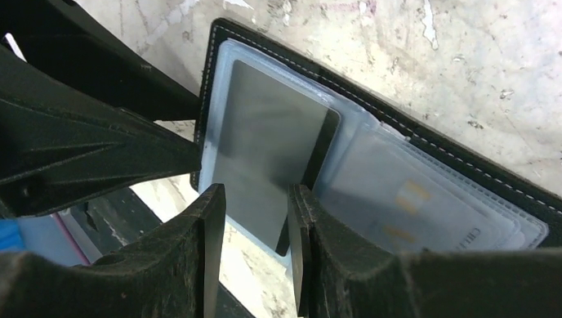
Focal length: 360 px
**What depth does the camera see the point at (428, 103) at?**
4.7 inches or so.

**Say the depth of the point at (20, 109).**
About 4.8 inches from the camera.

**Would you say the point at (85, 38) or the point at (269, 298) is farther from the camera?**
The more distant is the point at (269, 298).

**How far into the scene is the point at (69, 243), counting from the camera?**
17.3 inches from the camera.

